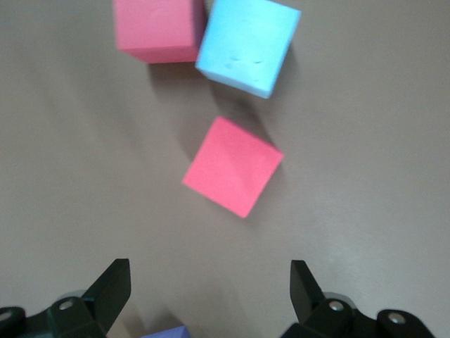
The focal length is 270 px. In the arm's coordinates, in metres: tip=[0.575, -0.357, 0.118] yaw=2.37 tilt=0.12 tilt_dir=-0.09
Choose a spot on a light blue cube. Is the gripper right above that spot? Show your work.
Light blue cube: pixel (249, 33)
Going straight down, the gripper lands at: (228, 211)
Error right in the image ≈ 0.023 m
Error up in the image ≈ 0.155 m
Image right, in the arm's axes = (cos(yaw), sin(yaw)) = (cos(2.37), sin(2.37)) = (-0.717, 0.697)
Image up, in the arm's axes = (-sin(yaw), cos(yaw)) = (-0.697, -0.717)
Move = error right × image right + error up × image up = 0.023 × (-0.717, 0.697) + 0.155 × (-0.697, -0.717) = (-0.125, -0.095) m
New position = tip + move = (0.575, -0.357) + (-0.125, -0.095) = (0.450, -0.452) m
Length of the move = √((-0.125)² + (-0.095)²) = 0.157 m
Lined up (within 0.02 m)? 0.157 ≥ 0.02, so no
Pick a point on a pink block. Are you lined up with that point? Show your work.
Pink block: pixel (233, 165)
Going straight down, the gripper lands at: (228, 211)
Error right in the image ≈ 0.010 m
Error up in the image ≈ 0.057 m
Image right, in the arm's axes = (cos(yaw), sin(yaw)) = (cos(2.37), sin(2.37)) = (-0.717, 0.697)
Image up, in the arm's axes = (-sin(yaw), cos(yaw)) = (-0.697, -0.717)
Move = error right × image right + error up × image up = 0.010 × (-0.717, 0.697) + 0.057 × (-0.697, -0.717) = (-0.047, -0.034) m
New position = tip + move = (0.575, -0.357) + (-0.047, -0.034) = (0.528, -0.391) m
Length of the move = √((-0.047)² + (-0.034)²) = 0.058 m
Lined up (within 0.02 m)? 0.058 ≥ 0.02, so no
